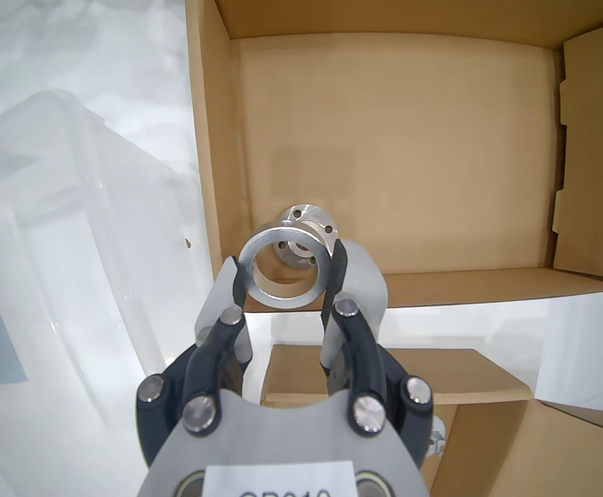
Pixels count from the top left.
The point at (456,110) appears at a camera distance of 185 millimeters.
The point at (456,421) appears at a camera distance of 230 millimeters.
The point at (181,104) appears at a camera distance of 196 millimeters.
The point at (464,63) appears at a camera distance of 178 millimeters.
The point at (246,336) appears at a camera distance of 87 millimeters.
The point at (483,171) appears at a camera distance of 191 millimeters.
